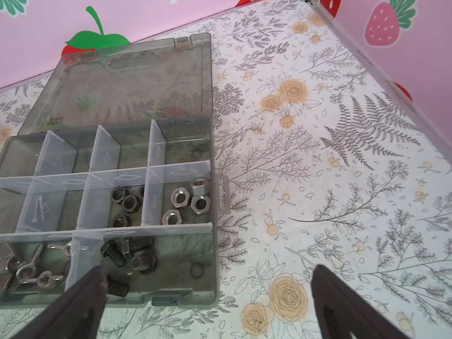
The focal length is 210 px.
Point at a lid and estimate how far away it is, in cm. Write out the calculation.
Pixel: (148, 80)
Endpoints: (43, 91), (211, 74)
Apparent size = sqrt((211 - 43)^2 + (91 - 74)^2) = 169 px
Physical size ≈ 30.3 cm
Distance from the camera = focal length * physical size / apparent size = 210 * 30.3 / 169 = 37.7 cm
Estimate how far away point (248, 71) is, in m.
0.363
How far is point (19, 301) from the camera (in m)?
0.228
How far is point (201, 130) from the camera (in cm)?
29.9
